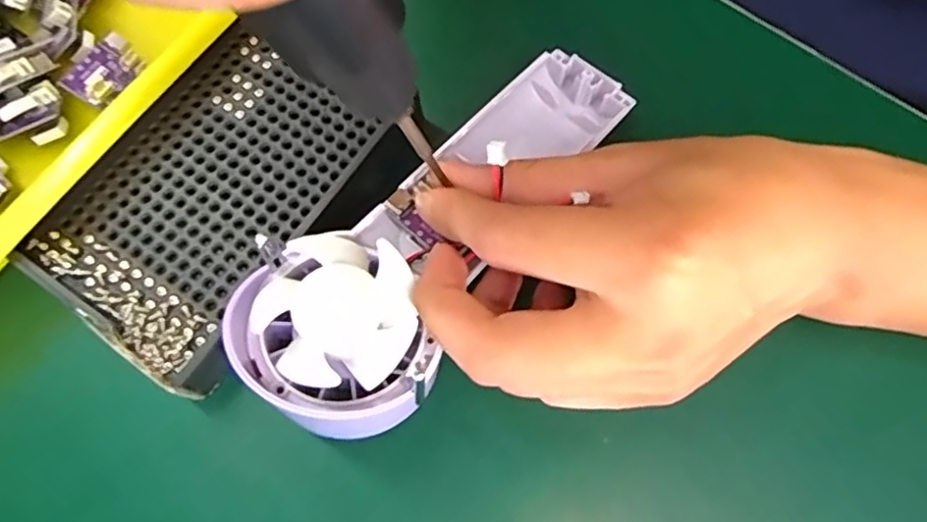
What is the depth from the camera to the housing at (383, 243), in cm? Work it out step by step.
Edge pixels: (559, 48), (295, 422)
Physical size across the view ≈ 16.7 cm
Apparent size = √((559 - 295)² + (422 - 48)²) = 458 px
Focal length ≈ 610 px
Depth = focal length · physical size / apparent size = 610 · 16.7 / 458 = 22.2 cm
